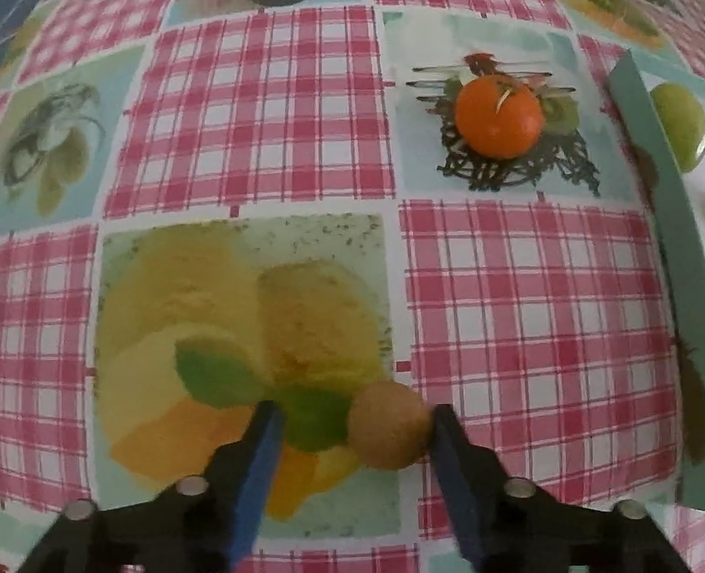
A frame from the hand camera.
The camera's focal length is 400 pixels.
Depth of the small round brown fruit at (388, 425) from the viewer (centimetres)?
10.4 centimetres.
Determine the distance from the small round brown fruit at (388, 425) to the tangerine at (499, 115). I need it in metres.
0.113 metres.
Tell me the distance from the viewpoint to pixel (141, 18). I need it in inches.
7.0 inches.
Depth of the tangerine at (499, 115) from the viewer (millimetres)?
127 millimetres.
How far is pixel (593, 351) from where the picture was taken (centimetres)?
13.1 centimetres.
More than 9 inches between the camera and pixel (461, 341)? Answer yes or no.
No.
